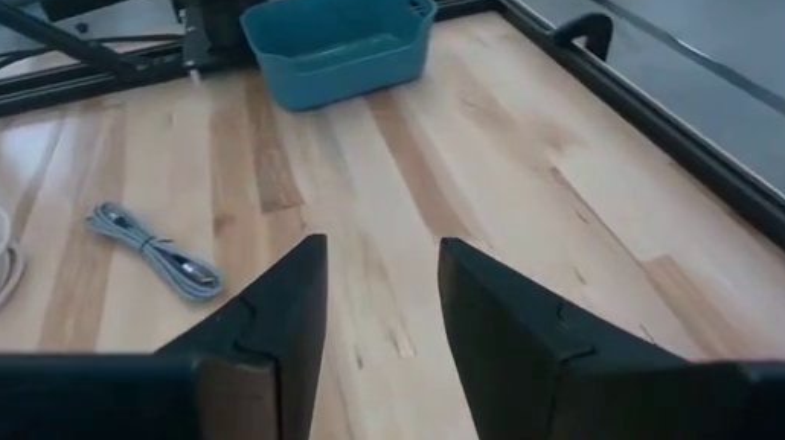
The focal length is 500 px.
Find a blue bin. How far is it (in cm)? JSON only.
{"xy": [339, 38], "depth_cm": 63.7}
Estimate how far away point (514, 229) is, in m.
0.387
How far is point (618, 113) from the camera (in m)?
0.478
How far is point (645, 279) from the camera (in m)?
0.339
